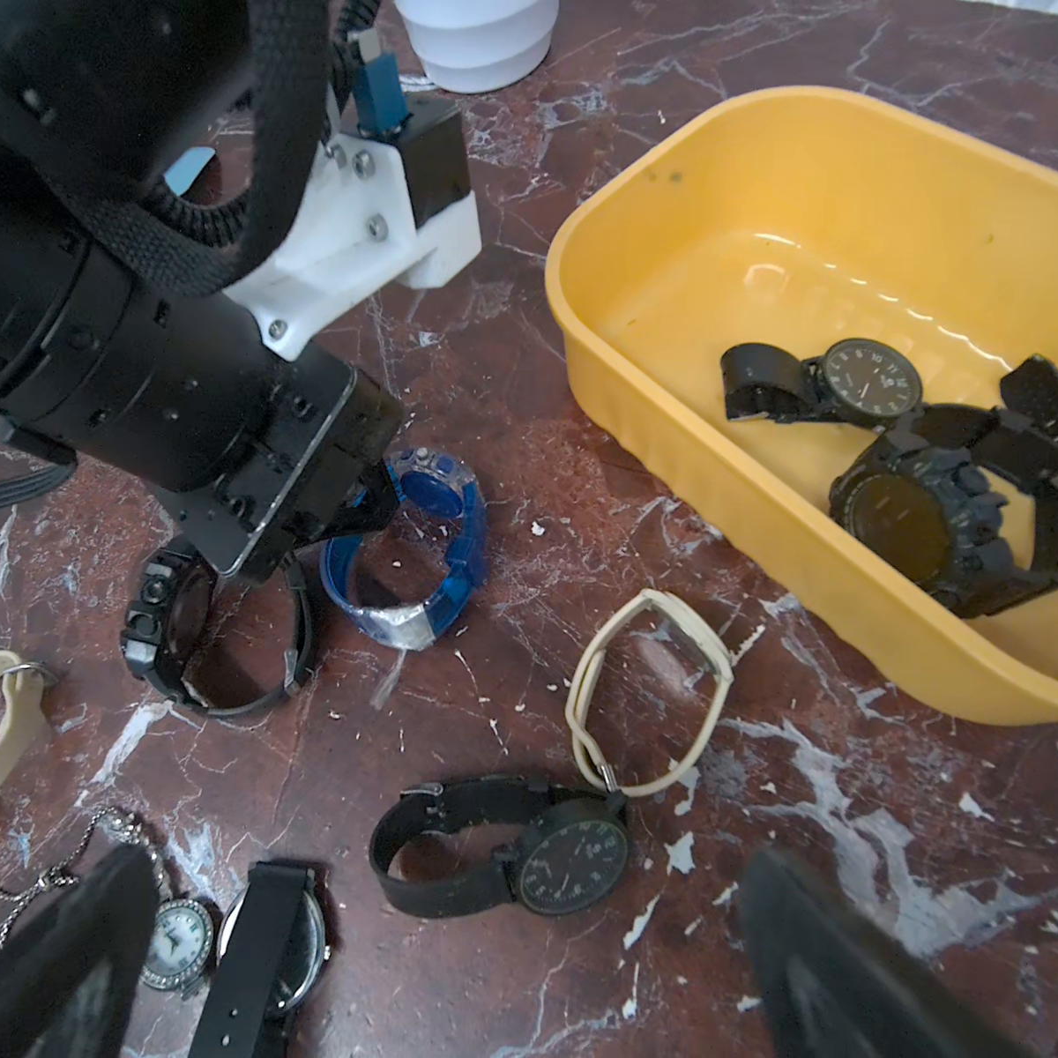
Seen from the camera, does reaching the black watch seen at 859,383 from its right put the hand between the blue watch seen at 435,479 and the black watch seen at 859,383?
no
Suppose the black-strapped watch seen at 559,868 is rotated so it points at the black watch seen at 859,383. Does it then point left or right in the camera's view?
right
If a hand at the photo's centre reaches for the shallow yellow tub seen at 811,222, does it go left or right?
right
